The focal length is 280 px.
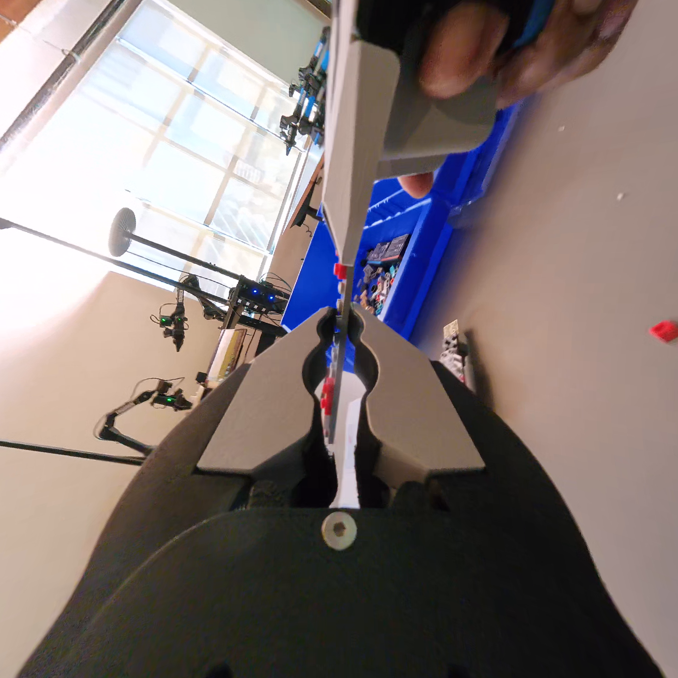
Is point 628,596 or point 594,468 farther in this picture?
point 594,468

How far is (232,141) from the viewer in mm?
3192

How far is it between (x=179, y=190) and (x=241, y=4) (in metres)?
2.744

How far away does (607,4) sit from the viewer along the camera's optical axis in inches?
4.13

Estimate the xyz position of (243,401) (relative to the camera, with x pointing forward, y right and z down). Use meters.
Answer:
(0.081, -0.027, 0.018)

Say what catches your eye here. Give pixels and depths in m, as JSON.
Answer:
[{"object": "lego assembly", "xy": [340, 351], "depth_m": 0.131}]

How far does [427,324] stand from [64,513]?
275.5cm

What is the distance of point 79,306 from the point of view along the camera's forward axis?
2136 millimetres

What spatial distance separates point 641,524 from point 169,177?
3.654m

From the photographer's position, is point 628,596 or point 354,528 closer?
point 354,528

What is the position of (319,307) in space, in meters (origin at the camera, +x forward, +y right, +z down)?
(0.567, -0.040, -0.064)

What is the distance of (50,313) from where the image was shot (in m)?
2.047

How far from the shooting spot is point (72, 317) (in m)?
2.105

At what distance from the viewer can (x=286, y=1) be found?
3818 millimetres

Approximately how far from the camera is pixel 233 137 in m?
3.202

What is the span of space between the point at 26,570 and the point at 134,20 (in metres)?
4.892

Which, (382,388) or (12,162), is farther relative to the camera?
(12,162)

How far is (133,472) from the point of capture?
2095 millimetres
